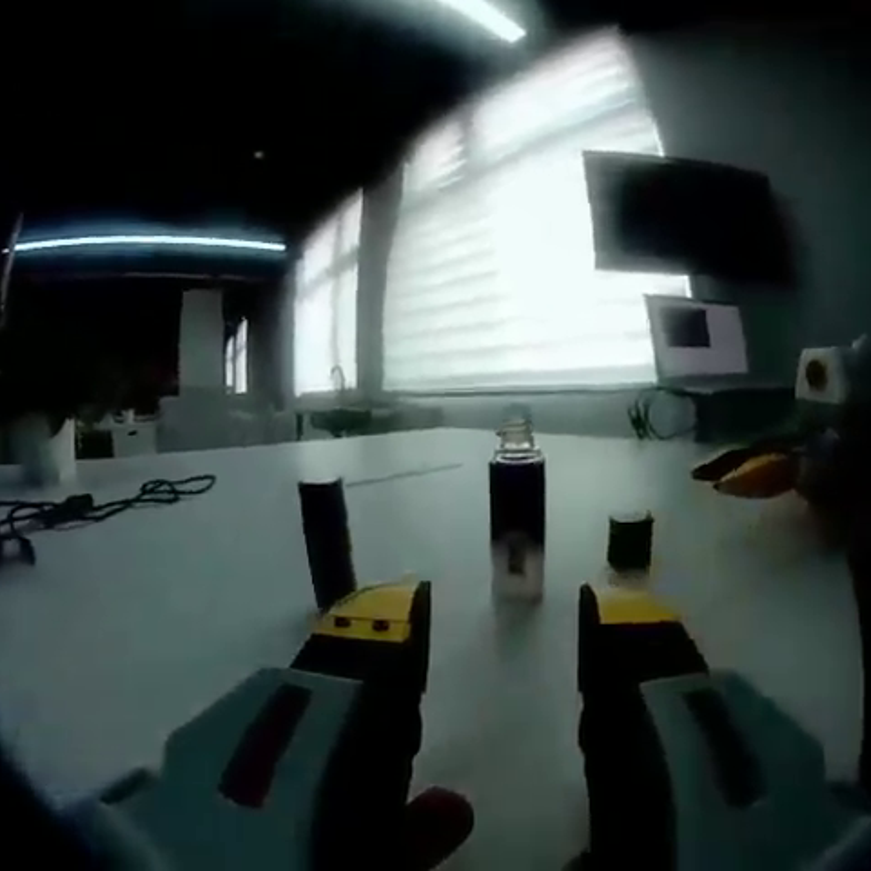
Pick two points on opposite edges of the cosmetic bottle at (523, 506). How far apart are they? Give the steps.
Real span ≈ 3.2 cm
Endpoints: (489, 506), (545, 506)
Span in pixels = 545 - 489 = 56 px
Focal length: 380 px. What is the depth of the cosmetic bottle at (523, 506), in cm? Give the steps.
Depth = focal length · real span / span in pixels = 380 · 3.2 / 56 = 21.7 cm
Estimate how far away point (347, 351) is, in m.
2.92
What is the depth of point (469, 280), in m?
1.91
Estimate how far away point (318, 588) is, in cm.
19.7
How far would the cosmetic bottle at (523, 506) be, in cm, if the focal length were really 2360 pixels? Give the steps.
Depth = focal length · real span / span in pixels = 2360 · 3.2 / 56 = 134.9 cm
